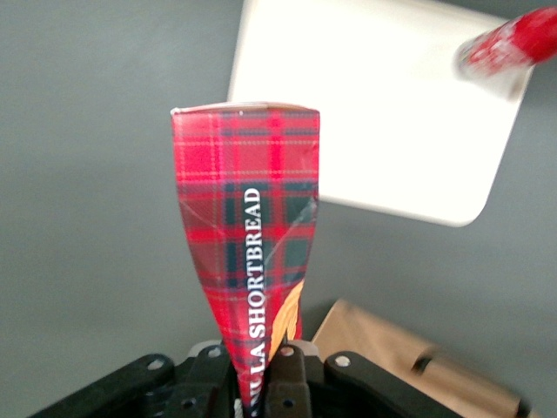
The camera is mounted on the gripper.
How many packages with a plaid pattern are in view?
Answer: There is one plaid package.
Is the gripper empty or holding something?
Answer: Holding something
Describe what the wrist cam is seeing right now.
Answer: A dark gripper at the bottom of the frame has a red tartan shortbread package at its jaws, above a gray surface with a white rectangular panel, a tan object at lower right and a red-and-clear item at upper right.
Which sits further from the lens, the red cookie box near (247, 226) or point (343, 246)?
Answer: point (343, 246)
